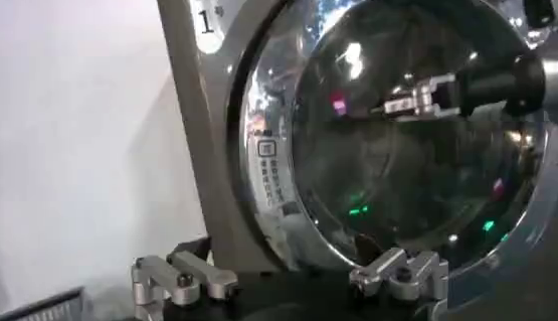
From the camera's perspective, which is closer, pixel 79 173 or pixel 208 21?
pixel 208 21

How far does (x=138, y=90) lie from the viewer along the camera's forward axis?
1.04 m

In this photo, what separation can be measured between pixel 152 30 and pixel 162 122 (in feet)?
0.94

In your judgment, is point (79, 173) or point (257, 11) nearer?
point (257, 11)

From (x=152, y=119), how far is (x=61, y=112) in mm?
286

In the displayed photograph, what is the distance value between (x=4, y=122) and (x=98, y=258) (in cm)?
52.3

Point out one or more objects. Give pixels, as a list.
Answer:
- door (401, 147)

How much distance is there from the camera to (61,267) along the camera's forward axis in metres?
1.08

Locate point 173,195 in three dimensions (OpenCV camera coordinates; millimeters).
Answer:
(-347, 116, 1080)

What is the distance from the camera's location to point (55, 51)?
1017mm

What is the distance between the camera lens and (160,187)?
1.07 metres

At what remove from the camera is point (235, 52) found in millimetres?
449

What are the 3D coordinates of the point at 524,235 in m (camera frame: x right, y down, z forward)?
(0.339, 0.105, 0.463)

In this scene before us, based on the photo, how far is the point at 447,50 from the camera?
1.651 feet

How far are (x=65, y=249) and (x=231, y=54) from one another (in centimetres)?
99.7

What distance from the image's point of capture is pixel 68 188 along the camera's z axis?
1056 millimetres

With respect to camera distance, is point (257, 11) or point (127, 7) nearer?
point (257, 11)

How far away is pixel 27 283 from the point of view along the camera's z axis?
1073 mm
